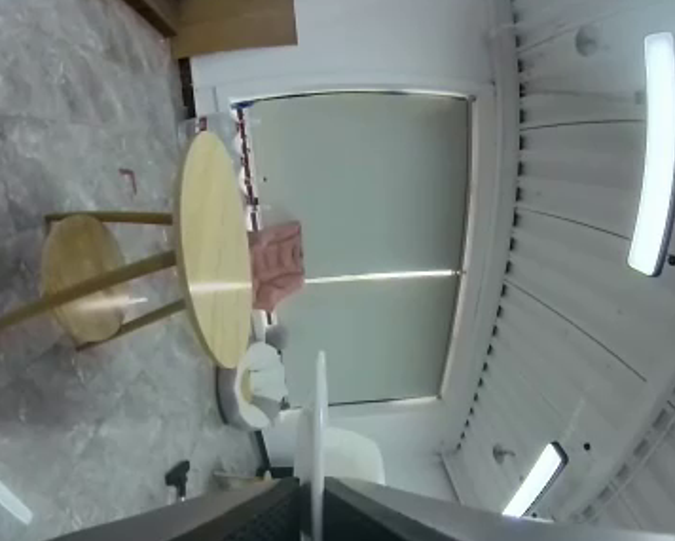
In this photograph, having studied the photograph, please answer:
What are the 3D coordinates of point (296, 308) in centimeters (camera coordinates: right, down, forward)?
(-39.4, 36.1, 273.8)

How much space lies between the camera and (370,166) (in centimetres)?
250.6

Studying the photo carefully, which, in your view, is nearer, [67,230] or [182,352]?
[67,230]

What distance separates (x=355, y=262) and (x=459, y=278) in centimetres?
108.3

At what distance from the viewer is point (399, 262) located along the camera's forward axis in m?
2.74

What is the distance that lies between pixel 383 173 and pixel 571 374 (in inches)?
85.52

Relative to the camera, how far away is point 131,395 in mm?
1005

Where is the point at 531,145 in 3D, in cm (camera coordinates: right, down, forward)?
(159.7, -109.9, 218.1)

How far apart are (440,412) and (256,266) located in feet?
8.84

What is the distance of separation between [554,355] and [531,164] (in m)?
1.55

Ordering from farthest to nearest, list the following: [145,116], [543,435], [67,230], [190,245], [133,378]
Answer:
[543,435] > [145,116] > [133,378] > [67,230] > [190,245]

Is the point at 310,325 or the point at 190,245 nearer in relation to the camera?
the point at 190,245

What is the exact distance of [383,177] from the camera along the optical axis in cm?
254.4

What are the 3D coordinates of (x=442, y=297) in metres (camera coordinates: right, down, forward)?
(1.078, 0.244, 2.879)

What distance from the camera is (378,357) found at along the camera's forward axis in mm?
2986

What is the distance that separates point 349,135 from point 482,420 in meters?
3.19

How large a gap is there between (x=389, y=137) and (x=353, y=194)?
58.3 cm

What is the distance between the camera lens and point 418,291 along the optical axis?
9.306 feet

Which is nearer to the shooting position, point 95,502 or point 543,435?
point 95,502

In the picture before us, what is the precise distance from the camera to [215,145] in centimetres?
62.2

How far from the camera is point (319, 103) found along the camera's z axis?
7.672 ft

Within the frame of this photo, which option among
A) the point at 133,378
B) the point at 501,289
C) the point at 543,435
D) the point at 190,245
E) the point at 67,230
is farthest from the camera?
the point at 501,289

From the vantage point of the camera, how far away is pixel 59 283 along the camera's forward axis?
1.647ft
